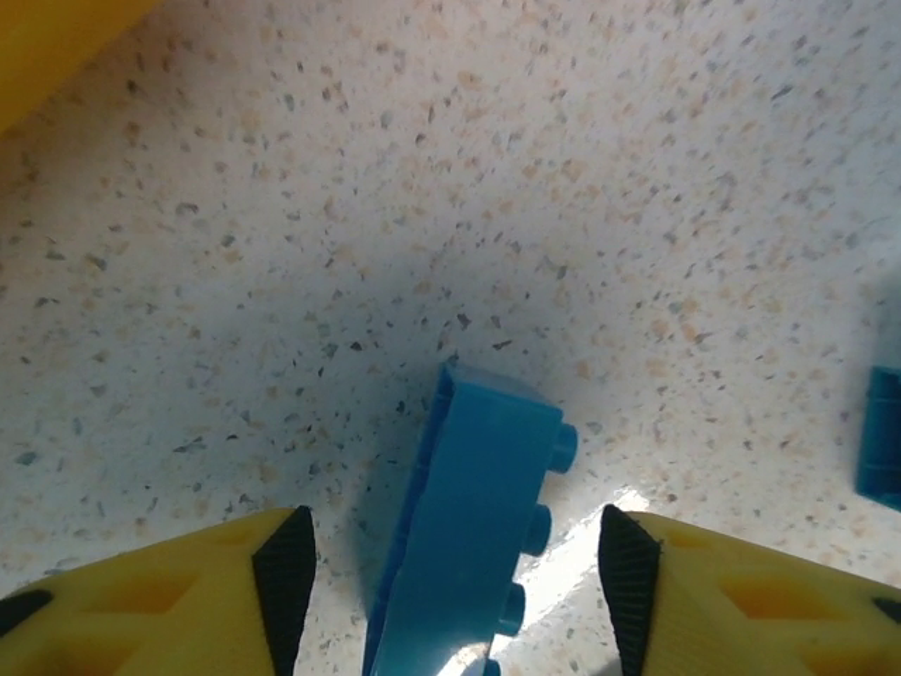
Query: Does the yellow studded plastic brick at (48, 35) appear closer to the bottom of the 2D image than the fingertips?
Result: No.
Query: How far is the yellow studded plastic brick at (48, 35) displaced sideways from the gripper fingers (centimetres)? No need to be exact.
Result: Left 6 cm.
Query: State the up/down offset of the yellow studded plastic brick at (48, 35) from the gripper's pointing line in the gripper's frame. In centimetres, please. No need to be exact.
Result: Up 8 cm.
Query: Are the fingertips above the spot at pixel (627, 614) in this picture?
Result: Yes.
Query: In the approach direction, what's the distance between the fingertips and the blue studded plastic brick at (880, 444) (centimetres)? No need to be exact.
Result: 4 cm.
